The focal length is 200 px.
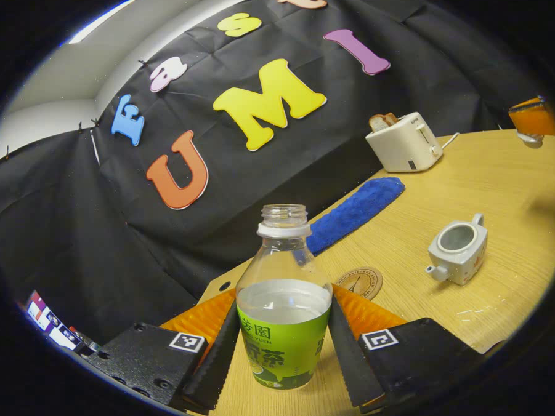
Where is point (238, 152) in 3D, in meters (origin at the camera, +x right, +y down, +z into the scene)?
(-0.122, -0.193, 0.571)

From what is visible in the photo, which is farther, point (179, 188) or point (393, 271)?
point (179, 188)

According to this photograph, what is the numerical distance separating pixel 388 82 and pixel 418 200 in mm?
537

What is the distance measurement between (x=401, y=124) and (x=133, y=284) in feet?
3.336

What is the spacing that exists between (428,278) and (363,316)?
15.4 cm

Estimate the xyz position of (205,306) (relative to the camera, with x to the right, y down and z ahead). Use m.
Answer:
(-0.045, 0.070, 0.101)

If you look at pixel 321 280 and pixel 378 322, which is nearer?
pixel 378 322

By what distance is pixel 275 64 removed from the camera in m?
0.492

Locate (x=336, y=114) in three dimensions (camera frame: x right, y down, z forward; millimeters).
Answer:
(181, -329, 523)

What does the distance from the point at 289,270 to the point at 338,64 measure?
74.2 centimetres

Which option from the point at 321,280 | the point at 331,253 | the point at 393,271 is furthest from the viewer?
the point at 331,253

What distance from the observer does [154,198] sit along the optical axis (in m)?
0.635

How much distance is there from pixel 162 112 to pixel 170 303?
84.4cm

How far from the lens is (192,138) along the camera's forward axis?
580 mm

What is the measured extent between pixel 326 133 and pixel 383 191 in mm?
265

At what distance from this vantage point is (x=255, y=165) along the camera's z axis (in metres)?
0.573

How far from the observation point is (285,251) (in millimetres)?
107

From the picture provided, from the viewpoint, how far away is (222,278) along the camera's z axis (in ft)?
2.012

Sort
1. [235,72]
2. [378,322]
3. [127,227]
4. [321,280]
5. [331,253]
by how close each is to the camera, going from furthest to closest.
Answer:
[127,227]
[235,72]
[331,253]
[321,280]
[378,322]

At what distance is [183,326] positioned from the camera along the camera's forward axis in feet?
0.251

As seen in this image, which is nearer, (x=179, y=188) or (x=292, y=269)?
(x=292, y=269)

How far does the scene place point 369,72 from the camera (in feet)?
1.561

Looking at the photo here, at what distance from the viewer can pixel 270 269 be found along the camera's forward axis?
0.103 m
